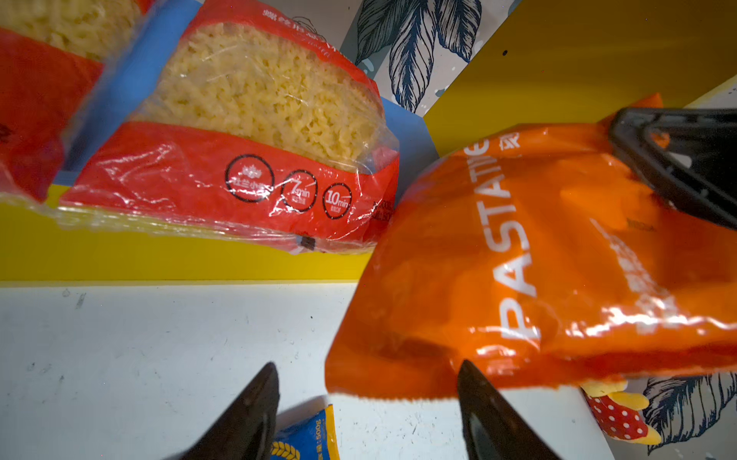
Prompt: The spot at pixel (329, 176) — depth? Round it. Write numbers in words.
Response: fifteen centimetres

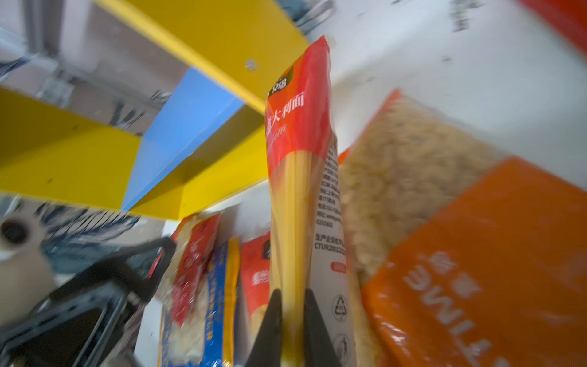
Prompt: The spot at pixel (190, 116) — depth? Round it. Write numbers in words.
Response: thirty centimetres

